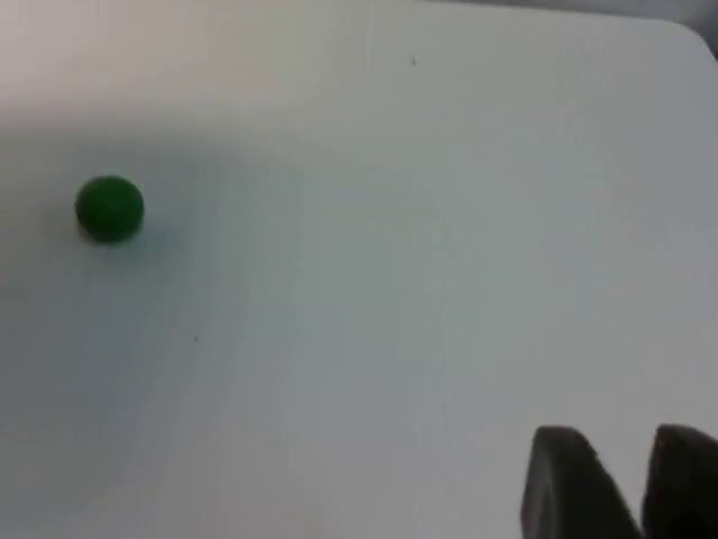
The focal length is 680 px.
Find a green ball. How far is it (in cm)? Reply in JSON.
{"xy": [108, 204], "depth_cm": 43.6}
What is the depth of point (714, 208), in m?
0.552
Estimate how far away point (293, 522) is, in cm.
36.2
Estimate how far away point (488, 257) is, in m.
0.490
